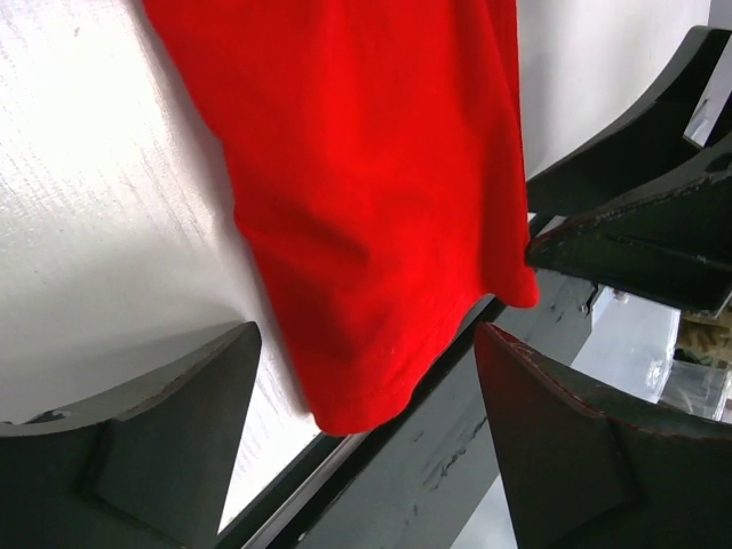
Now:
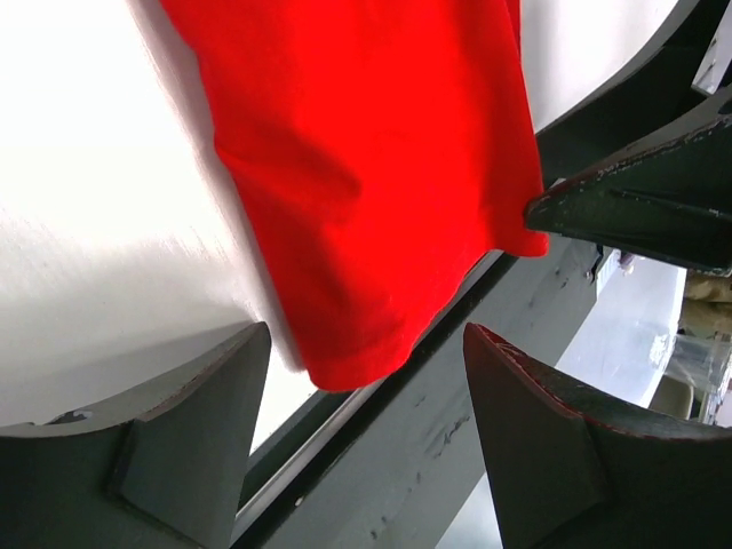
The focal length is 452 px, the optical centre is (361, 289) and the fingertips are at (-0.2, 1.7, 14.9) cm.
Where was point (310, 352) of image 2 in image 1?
[316, 397]
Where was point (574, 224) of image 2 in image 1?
[572, 263]
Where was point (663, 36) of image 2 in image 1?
[657, 90]
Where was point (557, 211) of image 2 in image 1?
[557, 251]
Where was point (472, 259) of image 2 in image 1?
[469, 305]
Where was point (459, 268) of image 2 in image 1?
[457, 313]
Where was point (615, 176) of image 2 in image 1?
[611, 222]
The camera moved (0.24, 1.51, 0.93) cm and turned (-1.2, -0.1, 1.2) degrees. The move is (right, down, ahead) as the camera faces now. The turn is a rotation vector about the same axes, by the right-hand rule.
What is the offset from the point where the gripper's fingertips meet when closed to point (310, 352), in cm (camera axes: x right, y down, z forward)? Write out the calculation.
In image 1: (316, 397)
Lens distortion: small
With the camera's turn undone = (316, 397) rotated by (1.2, 0.1, -1.2) degrees = (319, 388)
Parallax in y = 388 - 352 = 36 px
Pixels from centre = 388 - 289 = 99 px
Depth = (focal length × move down - pixels from centre × move ahead) / parallax = (452 × 1.51 - 99 × 0.93) / 36 = (682.52 - 92.07) / 36 = 590.45 / 36 = 16.4 cm
Right of the camera = (x - centre x) × depth / focal length = (310 - 361) × 16.4 / 452 = -1.9 cm
Down from the camera = (y - centre y) × depth / focal length = (352 - 289) × 16.4 / 452 = 2.3 cm
Offset = (right, down, depth) - fingertips = (-1.9, 2.3, 16.4) - (-0.2, 1.7, 14.9) = (-1.7, 0.6, 1.5) cm
Between the fingers? maybe
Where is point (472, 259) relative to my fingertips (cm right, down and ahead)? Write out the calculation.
In image 1: (469, 305)
Lens distortion: small
With the camera's turn undone = (469, 305) rotated by (1.2, 0.1, -1.2) degrees = (470, 293)
Parallax in y = 293 - 259 = 34 px
Pixels from centre = 293 - 289 = 4 px
Depth = (focal length × move down - pixels from centre × move ahead) / parallax = (452 × 1.51 - 4 × 0.93) / 34 = (682.52 - 3.72) / 34 = 678.8 / 34 = 20.0 cm
Right of the camera = (x - centre x) × depth / focal length = (472 - 361) × 20.0 / 452 = 4.9 cm
Down from the camera = (y - centre y) × depth / focal length = (259 - 289) × 20.0 / 452 = -1.3 cm
Offset = (right, down, depth) - fingertips = (4.9, -1.3, 20.0) - (-0.2, 1.7, 14.9) = (5.1, -3.0, 5.1) cm
Between the fingers? no
